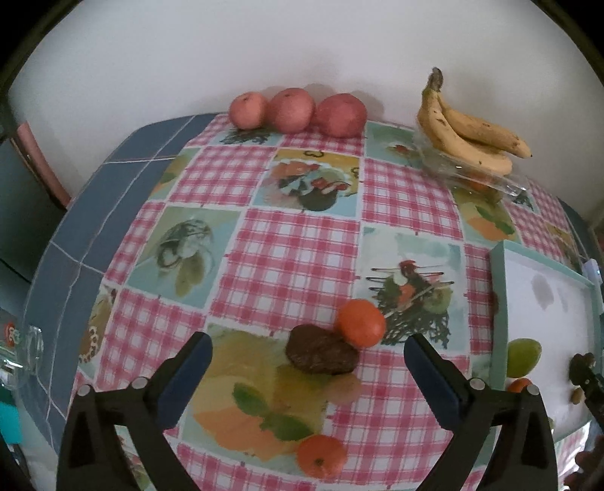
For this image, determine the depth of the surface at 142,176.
About 29.9cm.
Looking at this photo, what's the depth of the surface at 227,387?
About 16.3cm.
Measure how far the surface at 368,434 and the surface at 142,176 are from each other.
About 45.8cm.
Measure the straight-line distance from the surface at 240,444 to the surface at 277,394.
About 5.7cm.
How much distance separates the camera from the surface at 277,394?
About 16.2cm.
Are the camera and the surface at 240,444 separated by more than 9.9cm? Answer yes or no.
Yes.
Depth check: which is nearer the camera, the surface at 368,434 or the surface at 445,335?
The surface at 368,434.
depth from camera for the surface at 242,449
About 13.8cm.
